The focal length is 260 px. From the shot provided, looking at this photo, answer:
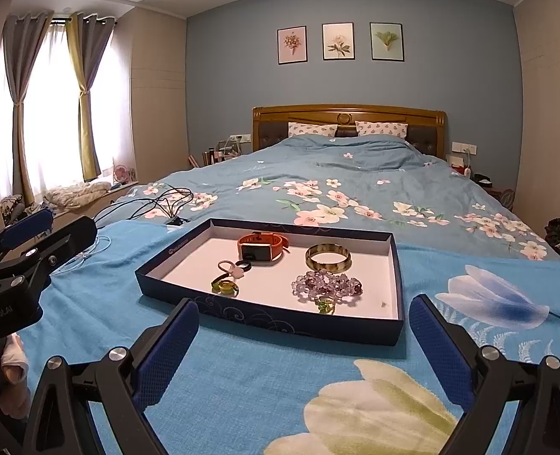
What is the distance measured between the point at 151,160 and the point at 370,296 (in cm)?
270.6

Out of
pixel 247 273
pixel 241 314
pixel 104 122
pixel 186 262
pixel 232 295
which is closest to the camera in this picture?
pixel 241 314

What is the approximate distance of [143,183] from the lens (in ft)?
7.753

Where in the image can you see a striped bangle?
(328,257)

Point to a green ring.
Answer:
(326, 305)

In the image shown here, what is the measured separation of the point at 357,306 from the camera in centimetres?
25.7

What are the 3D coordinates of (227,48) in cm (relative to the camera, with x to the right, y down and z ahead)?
(-60.9, -191.8, 228.1)

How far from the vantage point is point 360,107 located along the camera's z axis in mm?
2018

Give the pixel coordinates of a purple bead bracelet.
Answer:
[327, 285]

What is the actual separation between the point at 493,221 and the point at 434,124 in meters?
1.583

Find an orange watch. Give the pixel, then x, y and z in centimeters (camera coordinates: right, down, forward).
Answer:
[259, 249], at (-2.7, 2.9, 34.8)

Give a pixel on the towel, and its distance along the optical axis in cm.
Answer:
(259, 392), 17.1 cm

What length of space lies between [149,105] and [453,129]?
2.941m

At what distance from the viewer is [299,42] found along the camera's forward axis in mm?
2015

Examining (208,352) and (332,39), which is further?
(332,39)

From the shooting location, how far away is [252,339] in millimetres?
226

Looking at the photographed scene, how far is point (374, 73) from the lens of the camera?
189.6 cm

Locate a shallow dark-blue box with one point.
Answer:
(259, 314)

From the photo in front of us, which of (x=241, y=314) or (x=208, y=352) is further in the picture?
(x=241, y=314)

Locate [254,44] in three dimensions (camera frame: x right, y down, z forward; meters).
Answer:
(-0.301, -1.858, 2.170)

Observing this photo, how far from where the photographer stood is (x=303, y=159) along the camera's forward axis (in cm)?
142.7

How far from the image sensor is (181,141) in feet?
9.128

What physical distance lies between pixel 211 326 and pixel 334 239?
21.6cm
